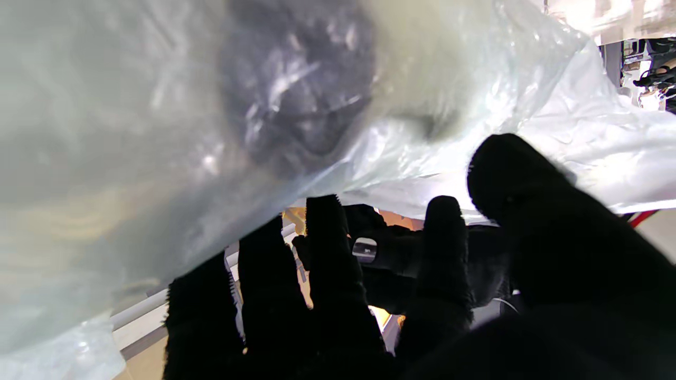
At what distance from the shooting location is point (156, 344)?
395 millimetres
